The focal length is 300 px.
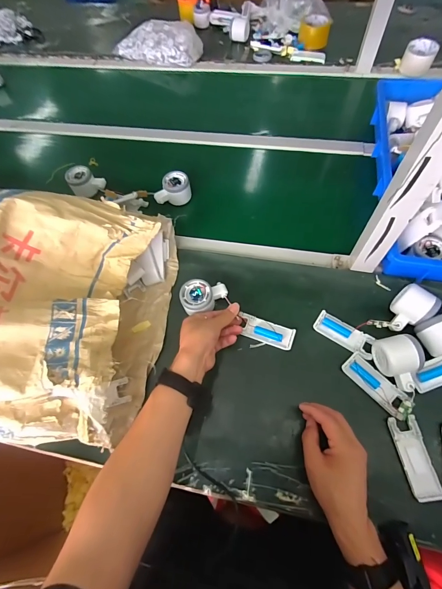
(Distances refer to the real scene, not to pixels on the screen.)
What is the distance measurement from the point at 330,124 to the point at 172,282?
0.863 meters

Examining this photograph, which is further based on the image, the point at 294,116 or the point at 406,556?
the point at 294,116

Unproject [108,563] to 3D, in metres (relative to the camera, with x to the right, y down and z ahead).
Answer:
(-0.106, 0.252, 0.279)

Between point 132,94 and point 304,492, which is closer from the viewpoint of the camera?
point 304,492

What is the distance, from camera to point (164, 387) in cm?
40.3

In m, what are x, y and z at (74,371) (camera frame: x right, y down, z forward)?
(-0.192, 0.100, 0.389)

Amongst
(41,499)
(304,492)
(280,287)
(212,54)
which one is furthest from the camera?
(212,54)

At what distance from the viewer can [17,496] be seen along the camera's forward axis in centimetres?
84.7

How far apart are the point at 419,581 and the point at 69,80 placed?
1625 mm

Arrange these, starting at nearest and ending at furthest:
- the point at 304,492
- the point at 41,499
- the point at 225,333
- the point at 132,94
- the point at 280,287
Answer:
the point at 304,492
the point at 225,333
the point at 280,287
the point at 41,499
the point at 132,94

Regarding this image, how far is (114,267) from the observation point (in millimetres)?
511

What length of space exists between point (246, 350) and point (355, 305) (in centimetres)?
21.6

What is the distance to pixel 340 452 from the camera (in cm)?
37.7

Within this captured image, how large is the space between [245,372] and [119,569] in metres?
0.298

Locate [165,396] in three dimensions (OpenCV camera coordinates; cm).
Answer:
(-7.3, 13.4, 39.2)

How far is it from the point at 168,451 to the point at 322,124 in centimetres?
112.5

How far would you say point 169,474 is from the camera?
36.2 centimetres

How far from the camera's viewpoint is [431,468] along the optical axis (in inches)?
16.67

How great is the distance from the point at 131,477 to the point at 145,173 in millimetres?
830

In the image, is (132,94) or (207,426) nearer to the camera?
(207,426)

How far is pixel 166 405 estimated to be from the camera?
38.4 centimetres

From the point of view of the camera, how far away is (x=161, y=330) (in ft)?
1.808

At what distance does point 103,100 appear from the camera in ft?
3.866
